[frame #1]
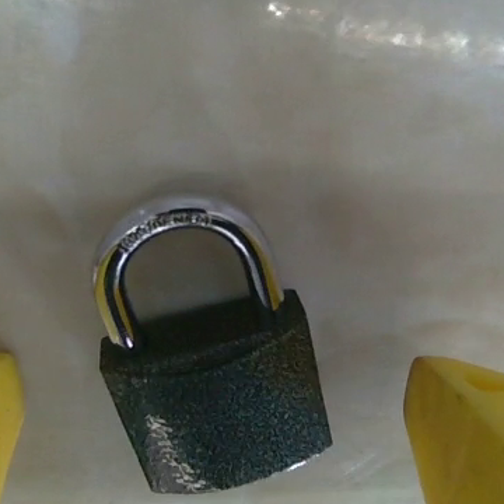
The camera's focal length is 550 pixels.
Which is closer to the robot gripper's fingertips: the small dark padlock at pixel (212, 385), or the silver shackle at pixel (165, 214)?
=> The small dark padlock.
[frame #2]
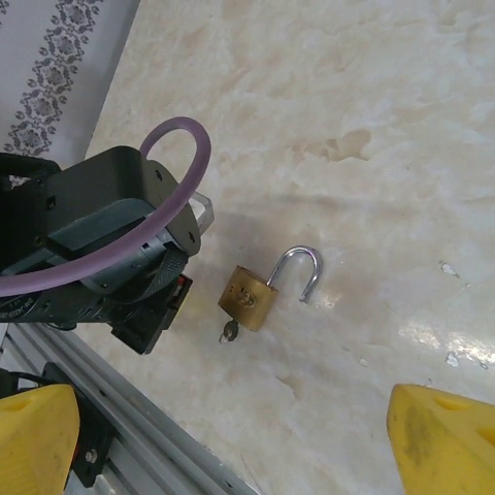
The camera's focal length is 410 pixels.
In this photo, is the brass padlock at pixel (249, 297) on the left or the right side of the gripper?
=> Right.
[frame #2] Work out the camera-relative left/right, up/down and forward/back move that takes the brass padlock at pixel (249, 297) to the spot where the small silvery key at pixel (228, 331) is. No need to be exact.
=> Left by 17 millimetres, down by 32 millimetres, forward by 20 millimetres.
